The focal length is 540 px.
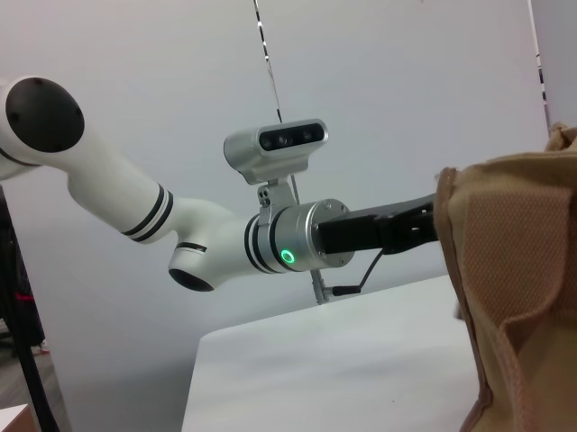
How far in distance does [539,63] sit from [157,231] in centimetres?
63.9

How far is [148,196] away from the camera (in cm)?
55.1

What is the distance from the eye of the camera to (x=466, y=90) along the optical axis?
0.840 m

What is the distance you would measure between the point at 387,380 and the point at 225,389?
7.06 inches

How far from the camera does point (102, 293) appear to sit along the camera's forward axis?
2.649 feet

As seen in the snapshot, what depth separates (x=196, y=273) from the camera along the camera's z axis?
1.869ft

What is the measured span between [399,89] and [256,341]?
42.9 centimetres

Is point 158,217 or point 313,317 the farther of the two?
point 313,317

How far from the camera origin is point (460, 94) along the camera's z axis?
84.0cm

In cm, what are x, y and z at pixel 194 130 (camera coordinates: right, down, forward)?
(-14.8, -12.8, 80.8)

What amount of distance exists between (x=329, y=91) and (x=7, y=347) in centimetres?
331.6

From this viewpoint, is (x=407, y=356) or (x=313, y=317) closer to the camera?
(x=407, y=356)

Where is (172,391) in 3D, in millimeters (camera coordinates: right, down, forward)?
(-185, 266, 836)

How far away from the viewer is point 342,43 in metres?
0.814

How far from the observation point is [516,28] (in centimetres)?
83.5

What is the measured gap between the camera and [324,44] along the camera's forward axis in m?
0.812

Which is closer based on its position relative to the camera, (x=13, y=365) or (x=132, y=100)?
(x=132, y=100)

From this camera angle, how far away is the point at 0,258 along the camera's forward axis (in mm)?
1419

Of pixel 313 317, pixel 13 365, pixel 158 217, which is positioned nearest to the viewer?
pixel 158 217

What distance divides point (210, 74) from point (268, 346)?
0.400 metres

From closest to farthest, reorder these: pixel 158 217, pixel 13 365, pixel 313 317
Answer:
pixel 158 217 < pixel 313 317 < pixel 13 365

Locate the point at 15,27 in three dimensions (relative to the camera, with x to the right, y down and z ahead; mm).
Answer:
(-389, -266, 769)

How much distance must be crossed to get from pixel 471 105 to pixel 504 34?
115 millimetres
